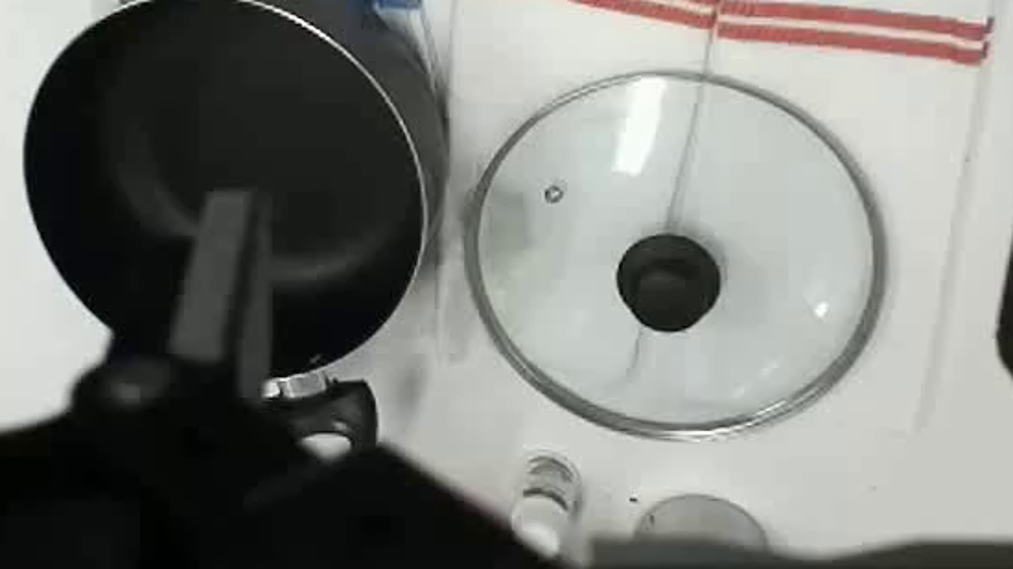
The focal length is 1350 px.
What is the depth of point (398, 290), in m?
0.81
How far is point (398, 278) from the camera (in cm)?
83.2
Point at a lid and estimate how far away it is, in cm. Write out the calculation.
Pixel: (671, 275)
Edges: (468, 255), (879, 255)
Size in pixels = 879 - 468 = 411 px
True size ≈ 24.8 cm
Distance = focal length * true size / size in pixels = 1350 * 24.8 / 411 = 81.5 cm
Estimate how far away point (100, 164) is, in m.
0.88
